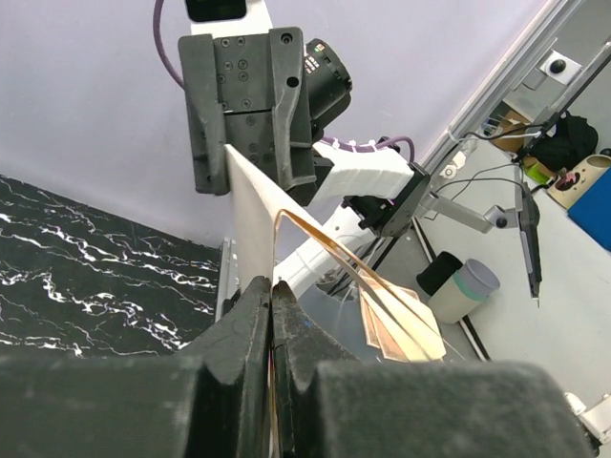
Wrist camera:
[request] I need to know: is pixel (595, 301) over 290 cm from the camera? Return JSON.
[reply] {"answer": false}
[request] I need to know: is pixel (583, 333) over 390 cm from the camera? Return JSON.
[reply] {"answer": false}
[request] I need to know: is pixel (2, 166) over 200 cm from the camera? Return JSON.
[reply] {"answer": false}
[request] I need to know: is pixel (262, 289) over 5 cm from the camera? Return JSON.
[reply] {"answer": true}
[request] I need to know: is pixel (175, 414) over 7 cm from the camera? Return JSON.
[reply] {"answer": false}
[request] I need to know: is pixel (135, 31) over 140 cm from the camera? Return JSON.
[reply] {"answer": false}
